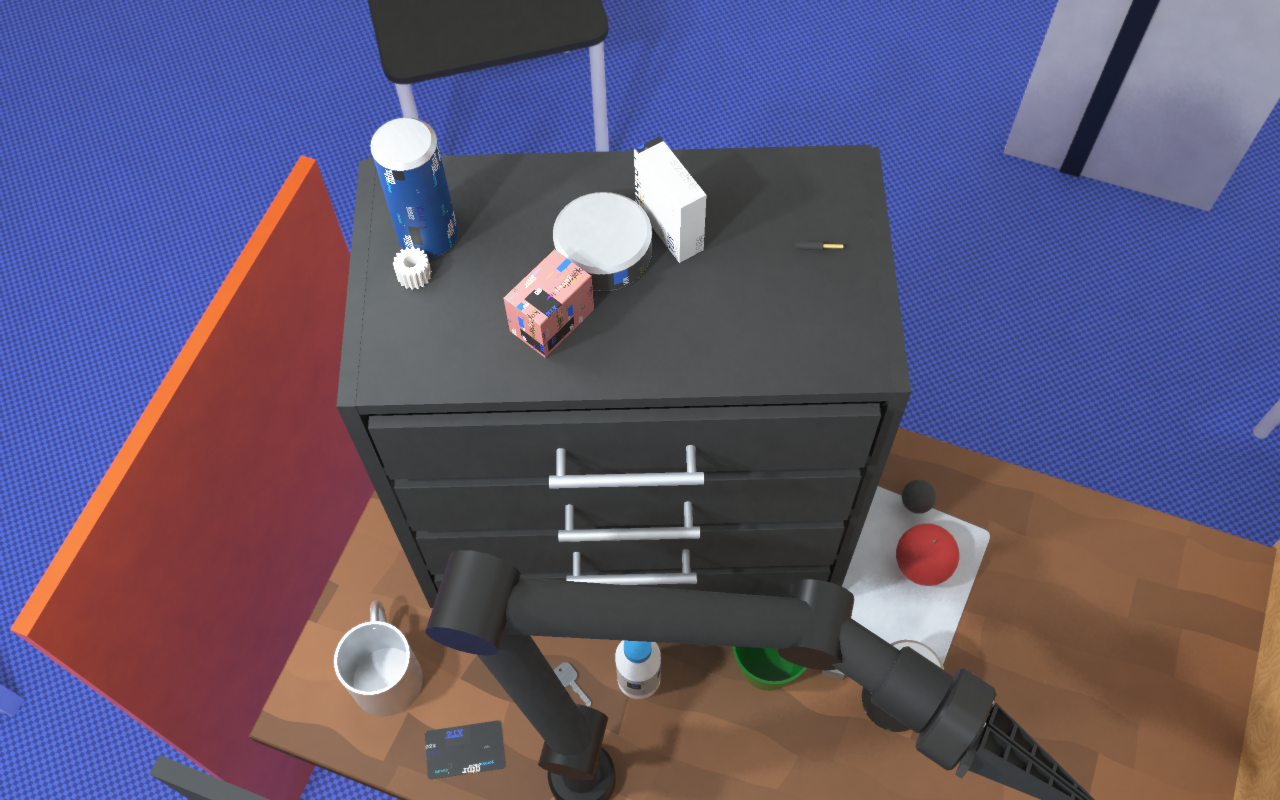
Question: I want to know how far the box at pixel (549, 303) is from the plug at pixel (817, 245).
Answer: 0.248 m

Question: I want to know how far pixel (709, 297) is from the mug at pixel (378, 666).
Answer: 0.652 m

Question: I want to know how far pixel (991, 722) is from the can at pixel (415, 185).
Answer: 0.645 m

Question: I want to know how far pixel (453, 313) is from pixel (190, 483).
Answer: 0.619 m

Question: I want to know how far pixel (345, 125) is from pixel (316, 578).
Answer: 1.317 m

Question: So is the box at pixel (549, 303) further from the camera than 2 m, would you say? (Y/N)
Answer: N

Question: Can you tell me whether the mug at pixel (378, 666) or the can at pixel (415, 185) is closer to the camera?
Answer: the can

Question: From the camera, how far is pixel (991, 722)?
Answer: 1.110 m

